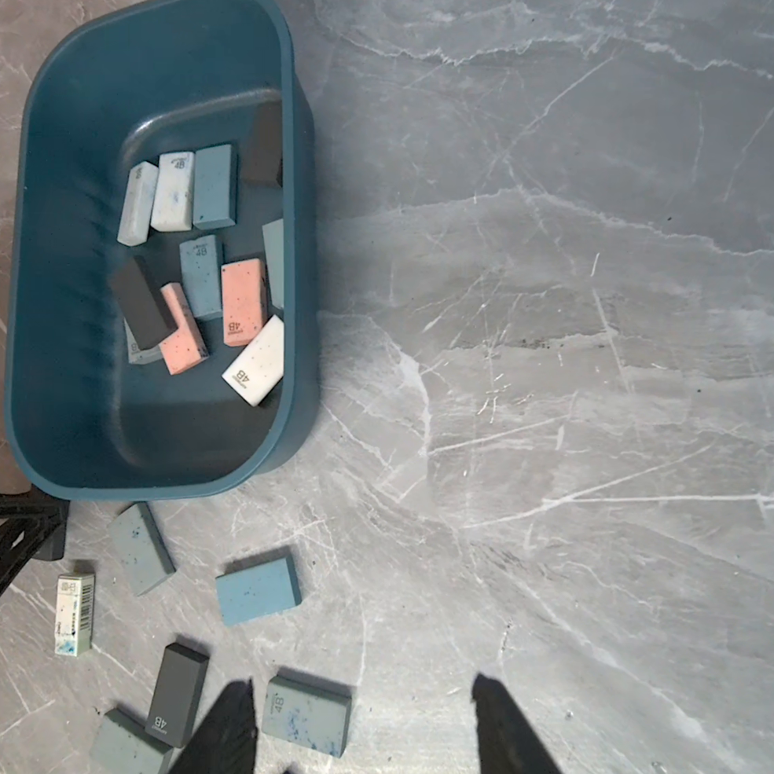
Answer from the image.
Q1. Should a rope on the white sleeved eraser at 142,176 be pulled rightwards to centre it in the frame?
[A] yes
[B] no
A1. [A] yes

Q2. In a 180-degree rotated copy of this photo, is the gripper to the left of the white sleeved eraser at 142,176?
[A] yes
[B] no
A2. [A] yes

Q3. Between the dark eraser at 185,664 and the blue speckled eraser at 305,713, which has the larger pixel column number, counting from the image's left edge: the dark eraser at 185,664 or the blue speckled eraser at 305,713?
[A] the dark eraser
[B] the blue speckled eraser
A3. [B] the blue speckled eraser

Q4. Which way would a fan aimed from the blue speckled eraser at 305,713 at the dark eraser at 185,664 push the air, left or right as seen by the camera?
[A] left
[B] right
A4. [A] left

